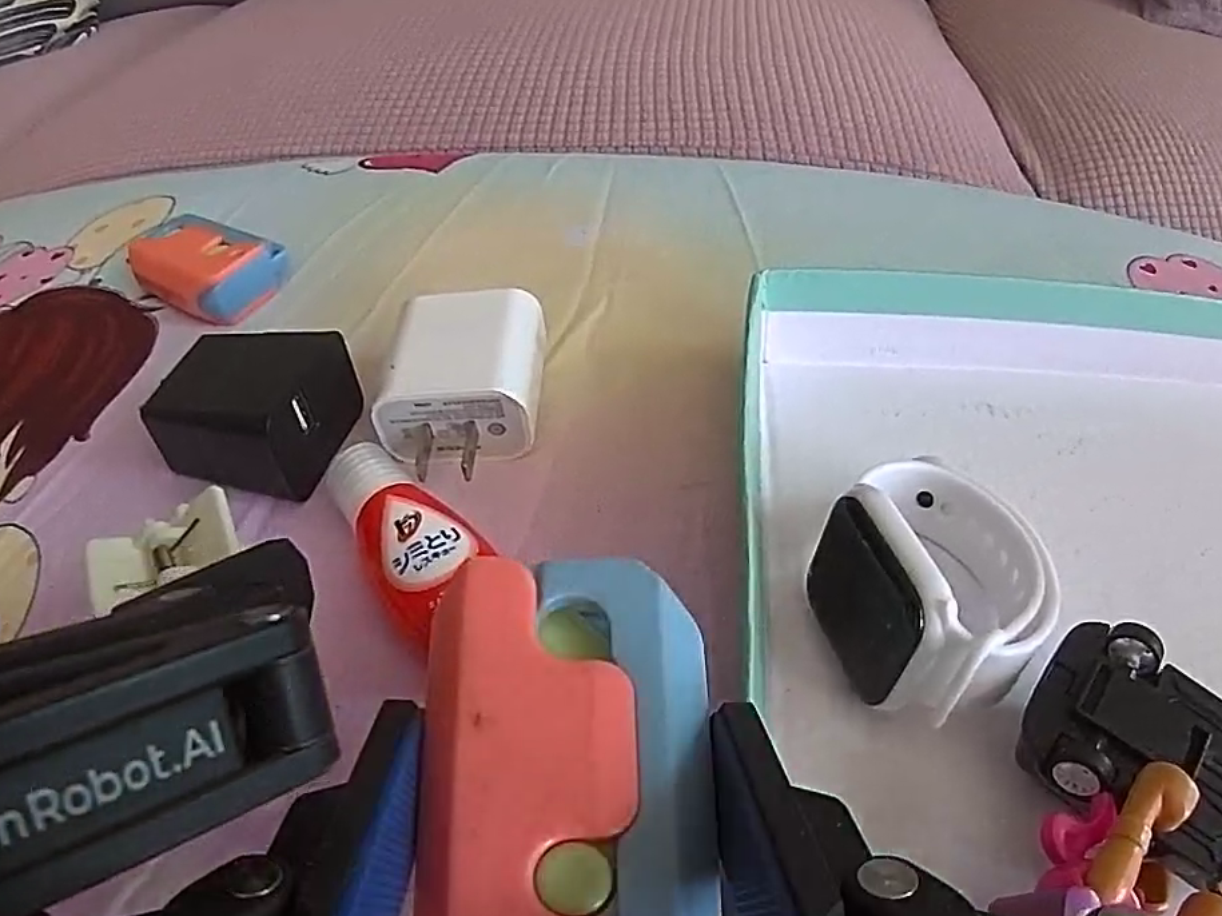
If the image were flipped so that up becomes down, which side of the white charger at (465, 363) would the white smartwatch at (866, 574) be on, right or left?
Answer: right
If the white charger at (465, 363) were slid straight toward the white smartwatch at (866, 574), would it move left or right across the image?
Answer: right
